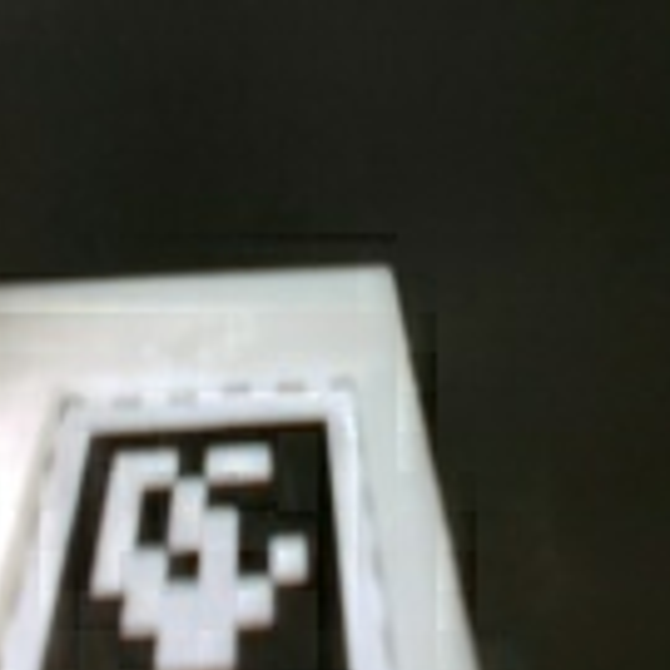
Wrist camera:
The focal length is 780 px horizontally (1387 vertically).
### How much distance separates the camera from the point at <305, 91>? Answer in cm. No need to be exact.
13 centimetres

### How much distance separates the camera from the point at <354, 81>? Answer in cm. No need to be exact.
13 centimetres

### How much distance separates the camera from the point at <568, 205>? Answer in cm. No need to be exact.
14 centimetres

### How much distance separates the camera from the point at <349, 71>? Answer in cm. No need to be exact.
13 centimetres

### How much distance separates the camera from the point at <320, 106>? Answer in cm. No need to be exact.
13 centimetres

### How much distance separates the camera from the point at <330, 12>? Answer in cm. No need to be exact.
13 centimetres

